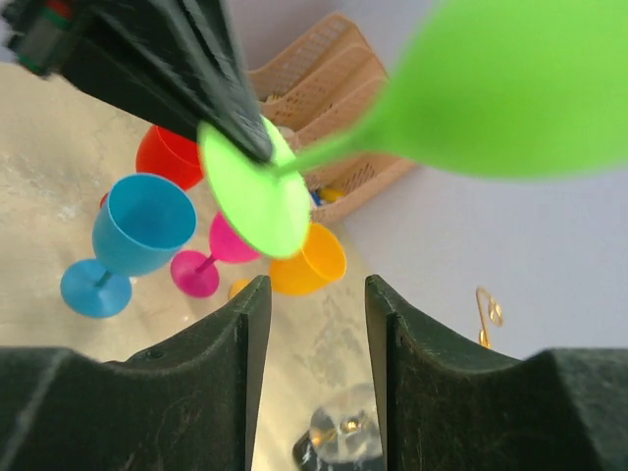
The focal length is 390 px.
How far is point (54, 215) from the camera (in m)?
0.451
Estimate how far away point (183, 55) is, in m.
0.131
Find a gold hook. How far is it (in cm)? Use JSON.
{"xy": [496, 316], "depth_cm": 53.3}
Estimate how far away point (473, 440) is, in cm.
5.2
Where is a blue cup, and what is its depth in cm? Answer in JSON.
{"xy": [144, 223], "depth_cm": 40.1}
